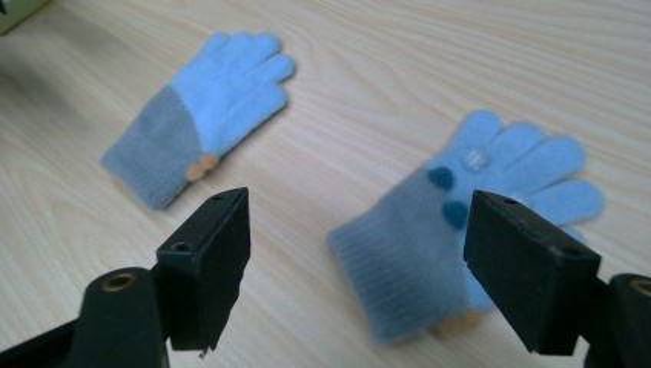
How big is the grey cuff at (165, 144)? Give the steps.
True size ≈ 5.4 cm
Opposite edges: (129, 185), (191, 117)
Size in pixels = √((191 - 129)² + (185 - 117)²) = 92 px
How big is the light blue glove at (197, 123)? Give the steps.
True size ≈ 13.3 cm
Opposite edges: (134, 190), (277, 40)
Size in pixels = √((277 - 134)² + (190 - 40)²) = 207 px
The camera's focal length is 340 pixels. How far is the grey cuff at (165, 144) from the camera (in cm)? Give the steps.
Depth = focal length · true size / size in pixels = 340 · 5.4 / 92 = 20.0 cm
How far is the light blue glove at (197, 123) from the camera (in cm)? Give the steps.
Depth = focal length · true size / size in pixels = 340 · 13.3 / 207 = 21.8 cm
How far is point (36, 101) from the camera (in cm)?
25.3
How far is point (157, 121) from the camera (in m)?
0.206
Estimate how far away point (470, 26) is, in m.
0.214
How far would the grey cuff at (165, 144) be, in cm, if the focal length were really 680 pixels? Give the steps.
Depth = focal length · true size / size in pixels = 680 · 5.4 / 92 = 39.9 cm
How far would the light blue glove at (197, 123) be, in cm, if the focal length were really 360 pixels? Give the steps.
Depth = focal length · true size / size in pixels = 360 · 13.3 / 207 = 23.1 cm
